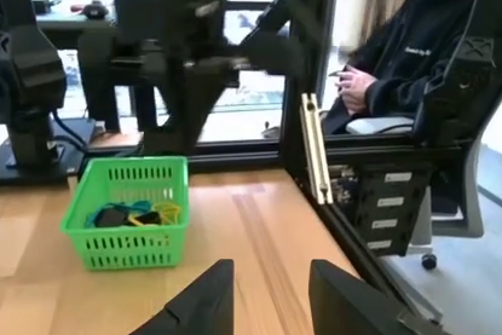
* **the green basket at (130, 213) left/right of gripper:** left
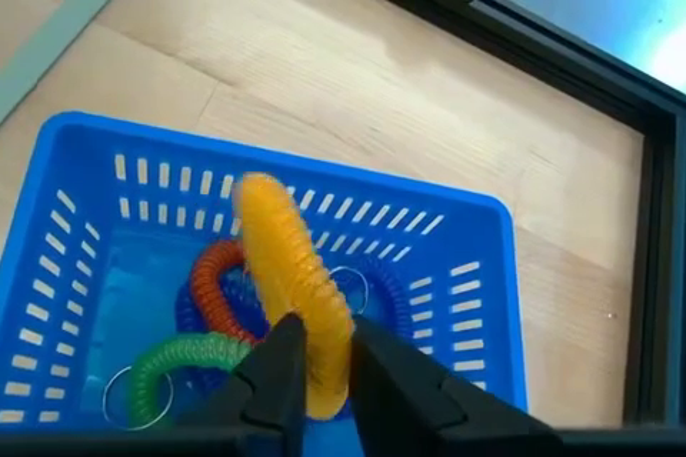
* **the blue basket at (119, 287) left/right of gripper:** left
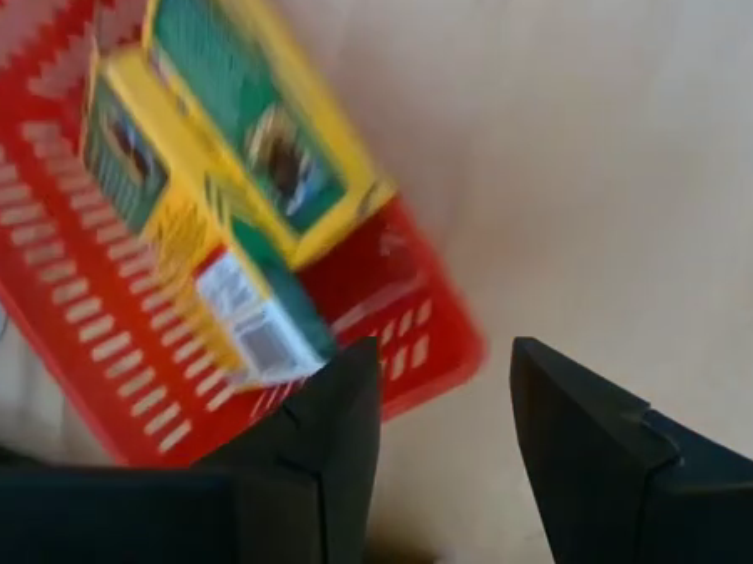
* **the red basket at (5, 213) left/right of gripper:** left
